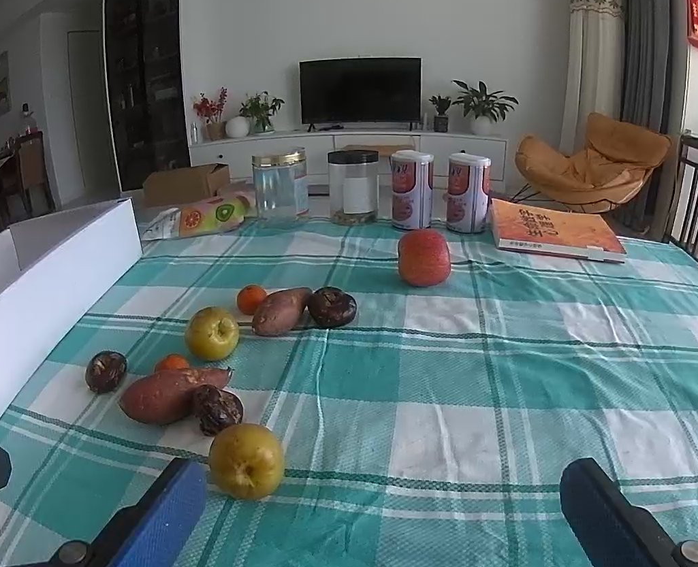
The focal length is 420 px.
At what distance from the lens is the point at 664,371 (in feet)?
1.04

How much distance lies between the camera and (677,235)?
1.83 metres

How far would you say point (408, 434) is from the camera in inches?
11.11

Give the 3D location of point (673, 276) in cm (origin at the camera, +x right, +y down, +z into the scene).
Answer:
(49.4, -3.0, 50.5)

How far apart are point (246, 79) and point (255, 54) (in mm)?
217

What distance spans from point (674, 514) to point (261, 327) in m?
0.37

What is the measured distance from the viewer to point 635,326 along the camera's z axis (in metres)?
0.39

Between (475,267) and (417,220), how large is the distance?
0.492ft

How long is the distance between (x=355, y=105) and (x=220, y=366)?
287.6cm

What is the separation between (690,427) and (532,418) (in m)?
0.15

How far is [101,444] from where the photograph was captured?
0.28 m

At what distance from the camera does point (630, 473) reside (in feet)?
0.73

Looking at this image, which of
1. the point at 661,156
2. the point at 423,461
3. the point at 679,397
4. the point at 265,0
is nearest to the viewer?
the point at 423,461

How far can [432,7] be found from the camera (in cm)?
247.8

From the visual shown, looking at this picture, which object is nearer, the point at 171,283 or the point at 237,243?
the point at 171,283

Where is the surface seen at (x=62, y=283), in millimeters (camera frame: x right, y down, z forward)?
(-349, -13, 426)

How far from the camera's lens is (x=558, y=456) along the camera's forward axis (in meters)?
0.25

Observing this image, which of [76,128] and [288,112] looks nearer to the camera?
[288,112]

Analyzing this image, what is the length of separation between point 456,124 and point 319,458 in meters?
2.93

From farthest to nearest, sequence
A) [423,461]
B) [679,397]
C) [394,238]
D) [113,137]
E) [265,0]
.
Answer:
1. [113,137]
2. [265,0]
3. [394,238]
4. [679,397]
5. [423,461]

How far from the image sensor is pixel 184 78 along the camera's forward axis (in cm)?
285.6

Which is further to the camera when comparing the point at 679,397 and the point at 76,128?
the point at 76,128

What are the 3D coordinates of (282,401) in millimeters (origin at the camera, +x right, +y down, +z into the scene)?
(-54, 92, 319)
